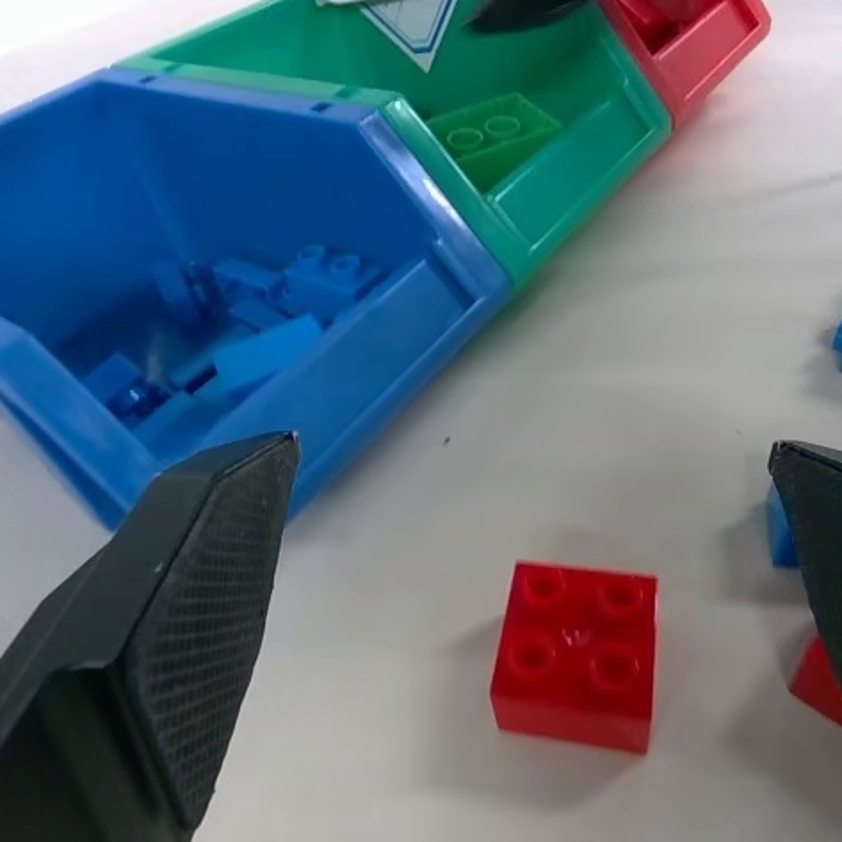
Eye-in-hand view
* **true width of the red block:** 3 centimetres
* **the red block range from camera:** 14 centimetres
